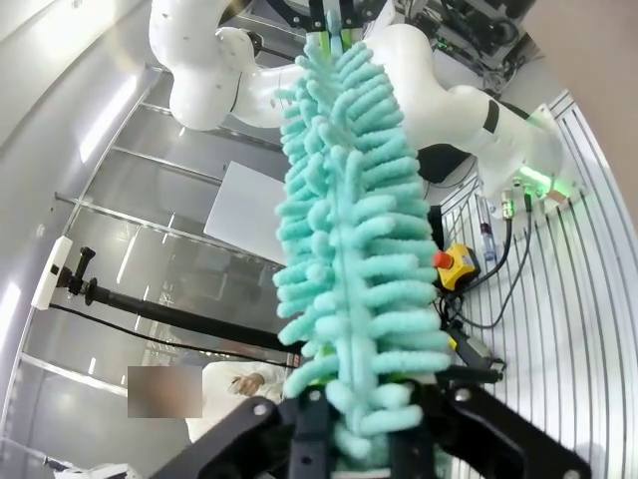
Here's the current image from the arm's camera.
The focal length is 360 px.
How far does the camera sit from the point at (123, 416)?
2.00 m
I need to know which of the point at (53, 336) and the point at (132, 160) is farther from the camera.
The point at (132, 160)
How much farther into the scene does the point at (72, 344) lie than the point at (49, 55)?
0.69 m
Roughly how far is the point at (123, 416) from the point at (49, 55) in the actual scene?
2.33 m
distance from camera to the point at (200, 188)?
2.91 m
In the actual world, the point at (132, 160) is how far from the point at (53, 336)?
1.59 m
